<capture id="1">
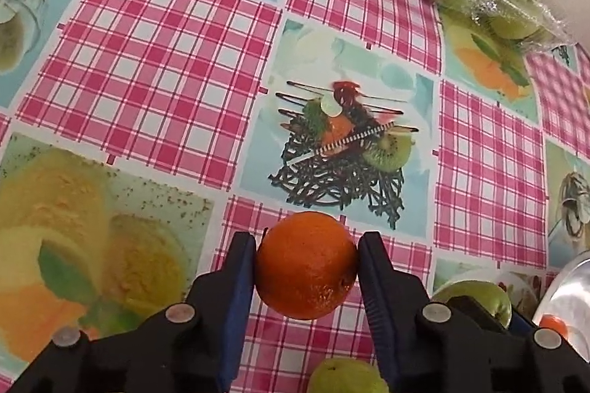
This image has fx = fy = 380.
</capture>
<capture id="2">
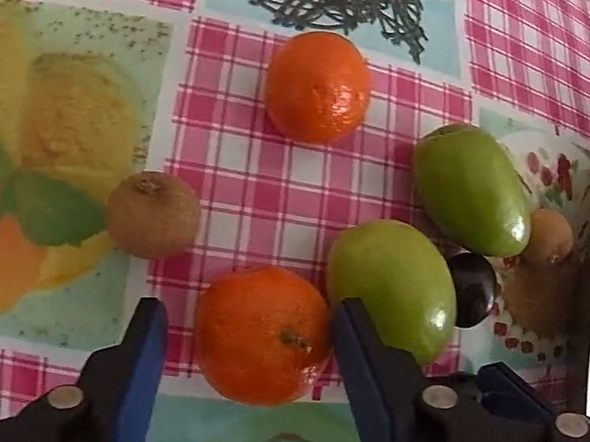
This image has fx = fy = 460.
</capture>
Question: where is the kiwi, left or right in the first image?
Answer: right

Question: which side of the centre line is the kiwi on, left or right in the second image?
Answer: left

